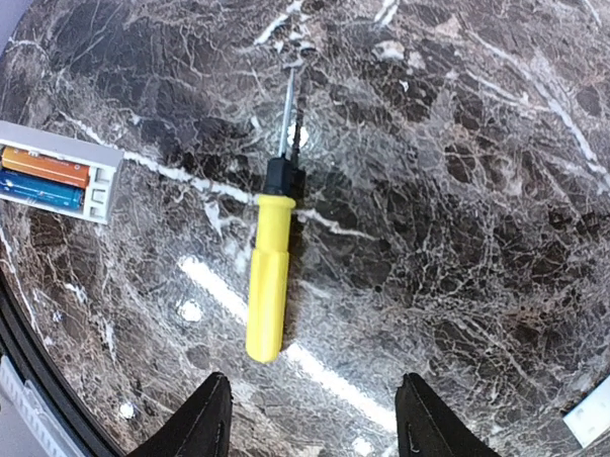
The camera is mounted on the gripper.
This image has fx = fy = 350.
Tell me the end-effector-frame translation to the orange battery located at (x=16, y=159). [cm]
13.4 cm to the left, 6.1 cm up, 5.1 cm forward

How far does the arm still need to advance before the fingertips are even with the blue battery located at (x=51, y=193), in cm?
5.4 cm

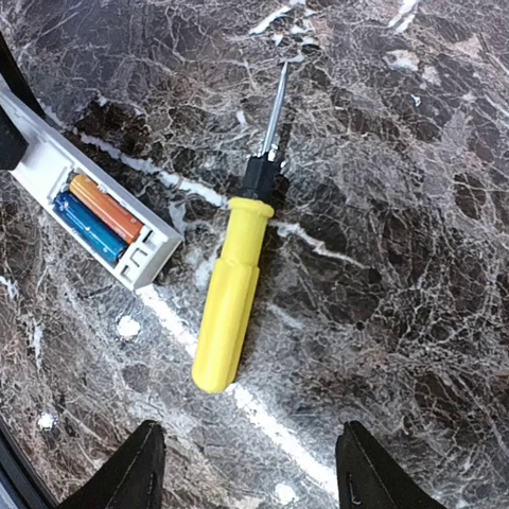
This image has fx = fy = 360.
Tell me the end-effector-frame translation to the orange battery located at (x=108, y=211). [cm]
6.2 cm to the left, 4.0 cm up, 8.0 cm forward

How far does the arm still need to advance before the fingertips are even with the blue battery located at (x=75, y=214), in cm?
7.9 cm

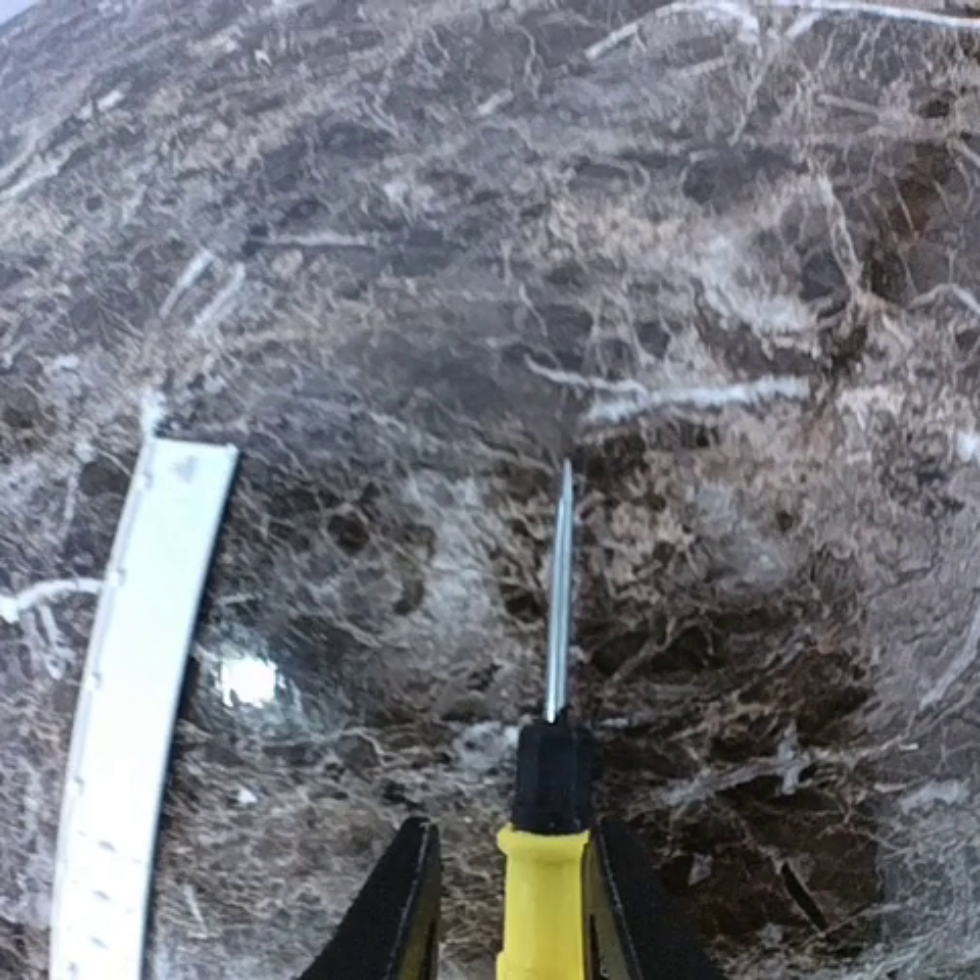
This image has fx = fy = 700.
How far does the arm still need to advance before the fingertips are even with the screwdriver located at (x=546, y=836), in cm?
0.5 cm

